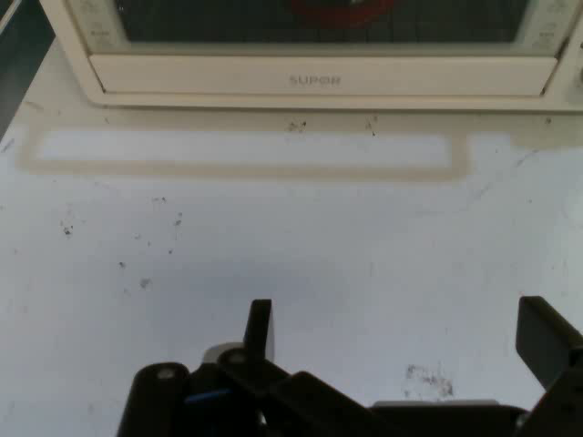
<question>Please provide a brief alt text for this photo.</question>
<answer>Gripper above a marked white surface near a Supor appliance</answer>
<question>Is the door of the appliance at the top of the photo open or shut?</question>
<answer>The door of the appliance appears to be shut.</answer>
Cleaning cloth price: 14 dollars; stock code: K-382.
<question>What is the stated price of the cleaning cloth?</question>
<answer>14 dollars</answer>
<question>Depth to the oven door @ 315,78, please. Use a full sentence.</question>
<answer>Relative to the camera, the oven door @ 315,78 sits at a depth of 42.3 cm.</answer>
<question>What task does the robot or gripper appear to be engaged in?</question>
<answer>The gripper appears to be positioned in front of a countertop oven, possibly in preparation for operating it.</answer>
